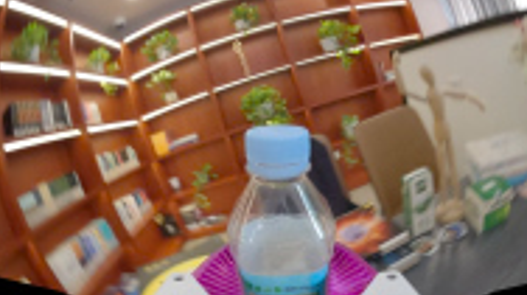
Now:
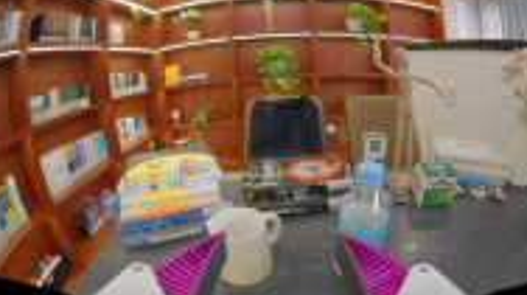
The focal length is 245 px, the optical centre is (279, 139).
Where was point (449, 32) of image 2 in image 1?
[422, 21]
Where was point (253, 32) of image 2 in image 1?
[231, 79]
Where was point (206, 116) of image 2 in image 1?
[206, 177]
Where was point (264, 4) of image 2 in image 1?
[234, 47]
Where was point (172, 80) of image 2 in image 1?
[162, 148]
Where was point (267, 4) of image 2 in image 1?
[237, 46]
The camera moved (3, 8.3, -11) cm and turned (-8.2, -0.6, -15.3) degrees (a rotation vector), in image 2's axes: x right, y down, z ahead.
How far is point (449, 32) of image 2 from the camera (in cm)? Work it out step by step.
Match in image 1: (422, 21)
Lens distortion: too large to triangulate
Estimated depth: about 215.1 cm
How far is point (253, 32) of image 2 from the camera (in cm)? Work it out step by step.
Match in image 1: (231, 79)
Lens distortion: too large to triangulate
Estimated depth: about 236.0 cm
